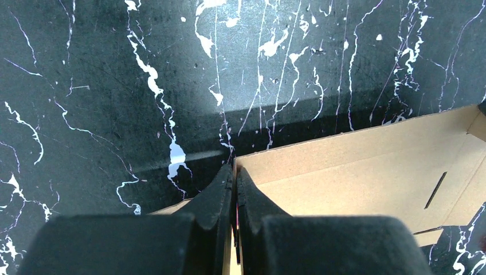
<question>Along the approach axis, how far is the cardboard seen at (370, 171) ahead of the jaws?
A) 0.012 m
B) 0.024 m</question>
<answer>B)</answer>
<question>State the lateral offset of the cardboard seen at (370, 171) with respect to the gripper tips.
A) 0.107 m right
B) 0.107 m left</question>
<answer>A)</answer>
